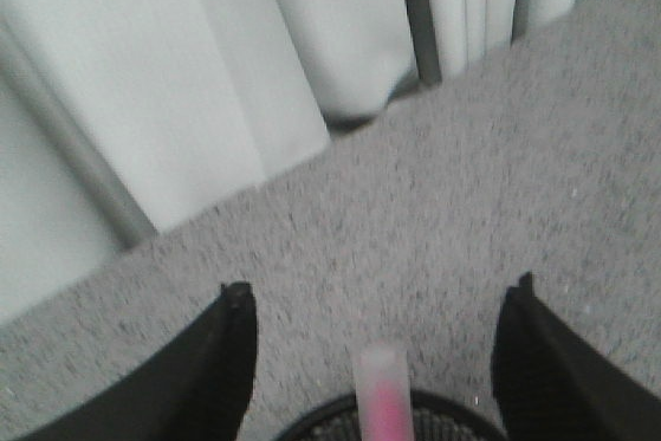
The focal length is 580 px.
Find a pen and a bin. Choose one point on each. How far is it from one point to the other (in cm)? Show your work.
Pen: at (387, 409), depth ≈ 16.2 cm
Bin: at (444, 433), depth ≈ 16.7 cm
Offset across the image ≈ 1.8 cm
Depth offset = 16.7 − 16.2 = 0.5 cm
Distance = √(offset across the image² + depth offset²) = √(1.8² + 0.5²) = 1.9 cm
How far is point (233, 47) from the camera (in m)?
0.30
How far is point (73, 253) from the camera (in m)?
0.33
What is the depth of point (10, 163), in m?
0.28
